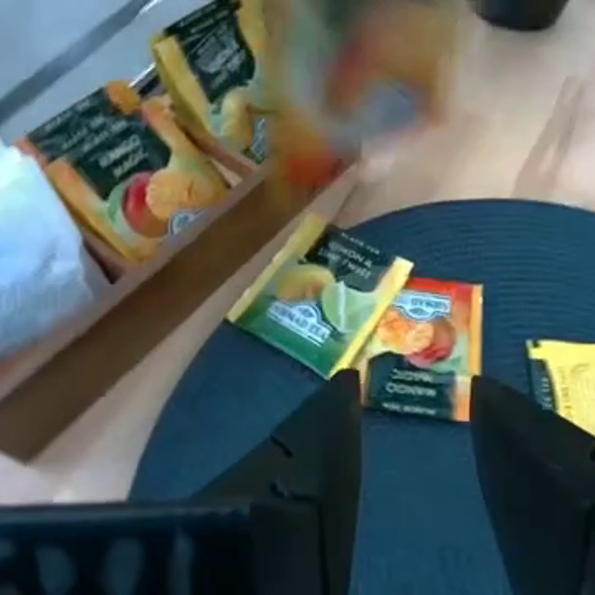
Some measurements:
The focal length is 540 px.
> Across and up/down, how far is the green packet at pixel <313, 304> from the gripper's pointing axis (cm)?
Left: 4.2 centimetres, down: 3.8 centimetres.
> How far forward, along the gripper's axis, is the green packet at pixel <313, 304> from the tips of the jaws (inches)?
About 6.2 inches.
